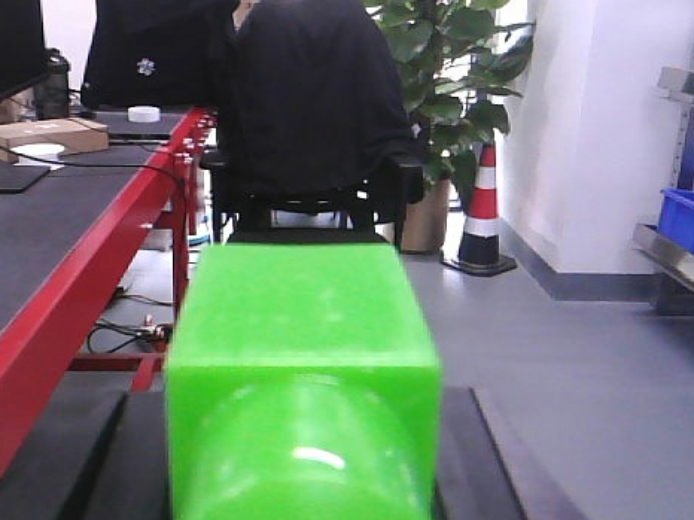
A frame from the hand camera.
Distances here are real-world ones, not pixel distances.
Pixel (206, 99) and pixel (498, 325): distance? Reply in plain English.
Around 1.29 m, point to point.
How far does pixel (538, 264) lie from the point of view of this shot? Reply in plain English.
Around 3.09 m.
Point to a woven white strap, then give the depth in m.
There isn't a woven white strap in this view.
Where in the image can you see a green block?
(298, 328)
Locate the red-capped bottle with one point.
This image doesn't seem to have a red-capped bottle in it.
